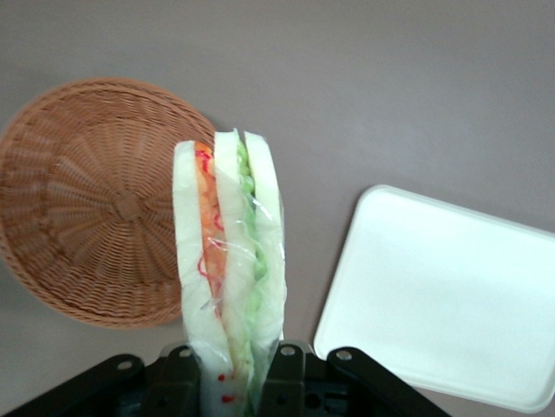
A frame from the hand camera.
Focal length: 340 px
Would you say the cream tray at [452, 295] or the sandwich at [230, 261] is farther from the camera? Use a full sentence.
As for the cream tray at [452, 295] and the sandwich at [230, 261], the farther away is the cream tray.
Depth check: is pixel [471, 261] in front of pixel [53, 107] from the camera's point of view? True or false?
false
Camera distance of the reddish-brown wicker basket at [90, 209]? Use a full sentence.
The z-distance from the camera to the reddish-brown wicker basket at [90, 209] is 42.7 cm.
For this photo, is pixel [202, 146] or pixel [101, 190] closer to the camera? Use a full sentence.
The nearer to the camera, of pixel [202, 146] and pixel [101, 190], is pixel [202, 146].
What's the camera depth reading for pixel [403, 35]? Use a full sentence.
The range from the camera to pixel [403, 35] is 42.4 cm.
